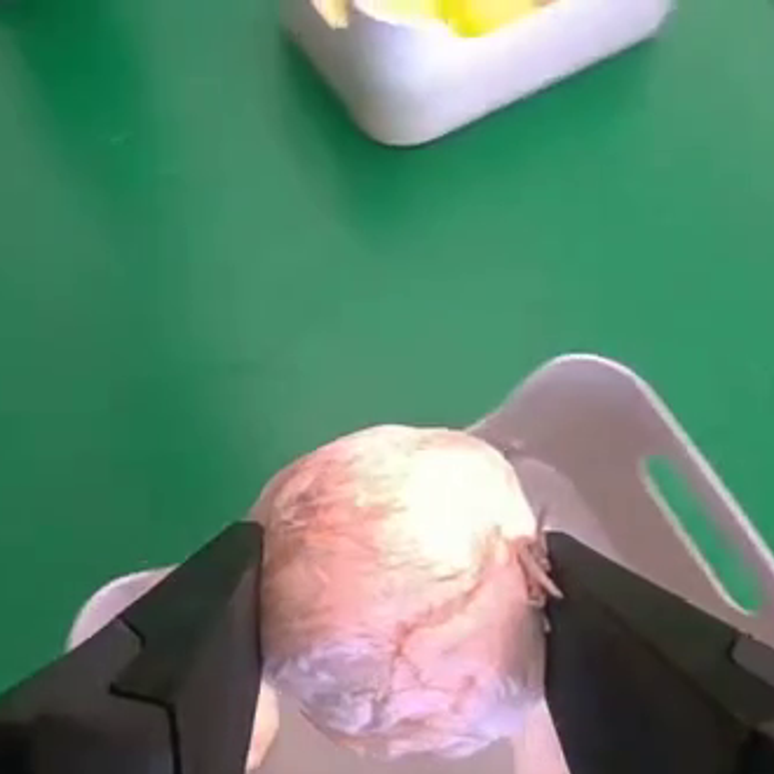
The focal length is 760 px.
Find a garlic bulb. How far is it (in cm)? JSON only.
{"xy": [406, 564], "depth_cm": 9.0}
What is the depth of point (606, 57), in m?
0.39
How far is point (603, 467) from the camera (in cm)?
27.7
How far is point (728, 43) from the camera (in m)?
0.39
